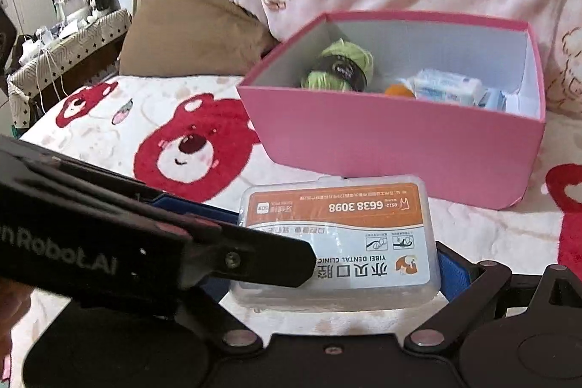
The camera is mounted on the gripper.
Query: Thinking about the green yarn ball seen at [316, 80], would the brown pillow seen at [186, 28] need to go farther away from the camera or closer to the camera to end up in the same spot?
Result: Closer
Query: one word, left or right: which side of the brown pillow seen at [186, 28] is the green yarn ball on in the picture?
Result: Right
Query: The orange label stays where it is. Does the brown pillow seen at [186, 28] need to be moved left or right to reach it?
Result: Right
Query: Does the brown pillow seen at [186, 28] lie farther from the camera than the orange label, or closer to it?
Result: Farther
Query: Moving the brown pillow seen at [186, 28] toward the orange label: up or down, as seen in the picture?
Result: Down
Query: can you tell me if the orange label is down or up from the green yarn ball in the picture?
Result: Down
